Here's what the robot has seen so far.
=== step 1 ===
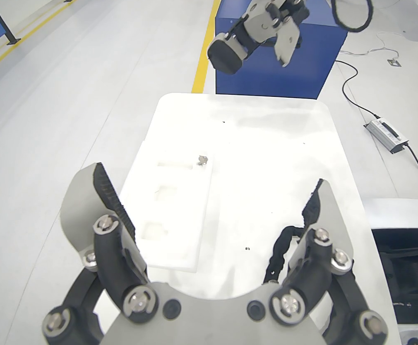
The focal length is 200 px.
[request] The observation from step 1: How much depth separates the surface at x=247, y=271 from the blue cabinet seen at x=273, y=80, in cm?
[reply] Around 30.6 centimeters.
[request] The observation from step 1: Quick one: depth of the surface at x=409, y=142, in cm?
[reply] Around 133.1 centimeters.
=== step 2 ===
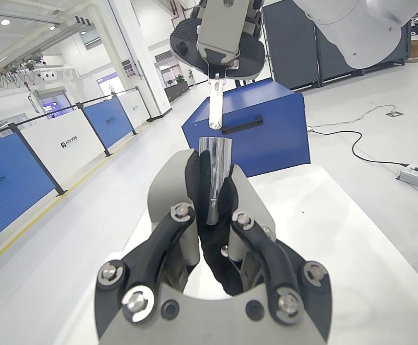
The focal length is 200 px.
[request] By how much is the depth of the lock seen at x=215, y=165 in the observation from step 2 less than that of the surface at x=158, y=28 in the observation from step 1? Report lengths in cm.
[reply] 227.1 centimeters.
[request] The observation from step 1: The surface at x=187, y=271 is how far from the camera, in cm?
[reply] Around 40.8 centimeters.
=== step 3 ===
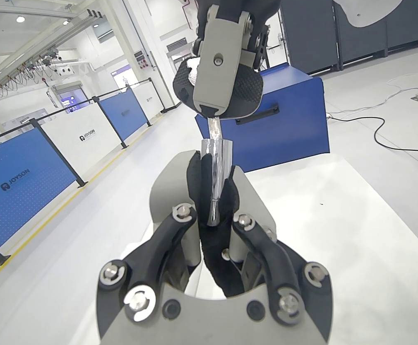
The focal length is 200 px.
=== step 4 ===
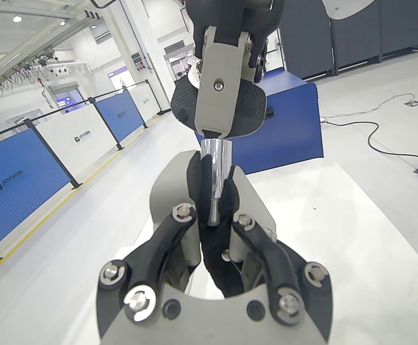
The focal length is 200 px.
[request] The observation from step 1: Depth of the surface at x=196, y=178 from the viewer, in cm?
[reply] Around 49.3 centimeters.
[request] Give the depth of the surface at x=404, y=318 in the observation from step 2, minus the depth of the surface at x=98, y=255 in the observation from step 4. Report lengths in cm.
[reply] -133.3 centimeters.
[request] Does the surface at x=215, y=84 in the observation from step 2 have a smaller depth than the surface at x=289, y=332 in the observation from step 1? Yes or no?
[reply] No.
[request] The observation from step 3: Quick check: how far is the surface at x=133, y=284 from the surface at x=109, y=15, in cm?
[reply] Around 639.6 centimeters.
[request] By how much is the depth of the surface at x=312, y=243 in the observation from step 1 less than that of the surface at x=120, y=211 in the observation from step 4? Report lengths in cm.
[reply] 197.6 centimeters.
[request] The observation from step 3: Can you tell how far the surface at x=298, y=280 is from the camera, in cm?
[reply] Around 7.1 centimeters.
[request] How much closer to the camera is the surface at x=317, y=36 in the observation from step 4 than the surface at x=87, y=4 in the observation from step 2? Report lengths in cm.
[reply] 110.8 centimeters.
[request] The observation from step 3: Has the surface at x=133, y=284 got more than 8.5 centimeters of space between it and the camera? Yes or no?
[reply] No.
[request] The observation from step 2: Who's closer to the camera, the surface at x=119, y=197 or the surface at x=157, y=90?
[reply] The surface at x=119, y=197.
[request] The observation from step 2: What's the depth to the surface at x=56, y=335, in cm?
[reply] Around 103.4 centimeters.
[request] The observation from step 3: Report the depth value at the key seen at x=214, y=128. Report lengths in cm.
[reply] Around 12.3 centimeters.
